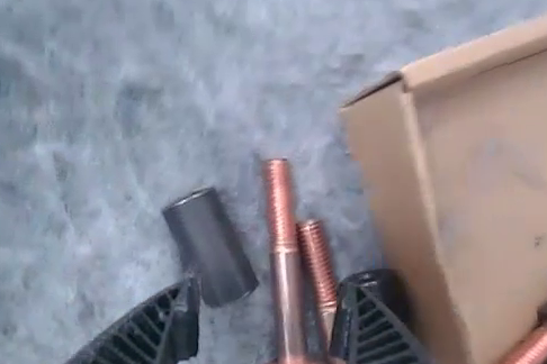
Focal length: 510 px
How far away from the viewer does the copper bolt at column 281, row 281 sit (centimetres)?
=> 16 centimetres.
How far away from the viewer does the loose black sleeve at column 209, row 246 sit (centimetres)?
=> 15 centimetres.
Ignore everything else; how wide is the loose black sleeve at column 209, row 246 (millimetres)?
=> 20 millimetres.
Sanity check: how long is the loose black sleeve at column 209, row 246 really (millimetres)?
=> 35 millimetres.
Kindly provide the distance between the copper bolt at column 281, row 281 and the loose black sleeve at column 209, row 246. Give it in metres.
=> 0.03 metres.
